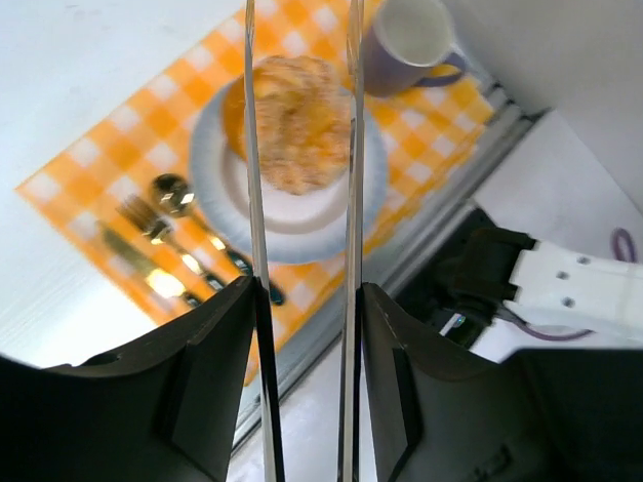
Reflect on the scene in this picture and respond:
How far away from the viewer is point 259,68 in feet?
1.082

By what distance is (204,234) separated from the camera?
16.60 inches

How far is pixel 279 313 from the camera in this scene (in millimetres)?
432

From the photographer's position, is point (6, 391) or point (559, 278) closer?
point (6, 391)

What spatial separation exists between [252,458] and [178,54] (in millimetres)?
437

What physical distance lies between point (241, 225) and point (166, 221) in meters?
0.080

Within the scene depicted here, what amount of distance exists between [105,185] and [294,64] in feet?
0.730

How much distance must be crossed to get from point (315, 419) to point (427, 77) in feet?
1.333

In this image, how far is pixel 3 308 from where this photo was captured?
0.377 m

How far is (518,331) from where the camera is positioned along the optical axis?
19.99 inches

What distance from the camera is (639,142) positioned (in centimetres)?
49.4

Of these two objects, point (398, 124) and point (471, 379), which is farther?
point (398, 124)

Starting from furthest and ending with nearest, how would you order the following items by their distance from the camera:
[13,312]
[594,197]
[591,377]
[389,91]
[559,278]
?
[594,197]
[389,91]
[13,312]
[559,278]
[591,377]

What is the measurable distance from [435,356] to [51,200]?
424 mm

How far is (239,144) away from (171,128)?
0.253ft

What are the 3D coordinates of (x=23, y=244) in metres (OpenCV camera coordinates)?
(-0.288, 0.003, 0.384)

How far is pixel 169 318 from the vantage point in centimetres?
40.5

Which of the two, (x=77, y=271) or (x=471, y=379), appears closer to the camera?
(x=471, y=379)

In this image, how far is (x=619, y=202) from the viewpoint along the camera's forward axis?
0.561 meters

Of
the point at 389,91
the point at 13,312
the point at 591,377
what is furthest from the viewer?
the point at 389,91

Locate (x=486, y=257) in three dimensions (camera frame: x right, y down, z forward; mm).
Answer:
(148, 15, 361)

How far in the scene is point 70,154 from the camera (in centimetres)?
39.1

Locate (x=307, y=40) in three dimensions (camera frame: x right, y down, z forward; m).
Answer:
(-0.016, -0.230, 0.460)
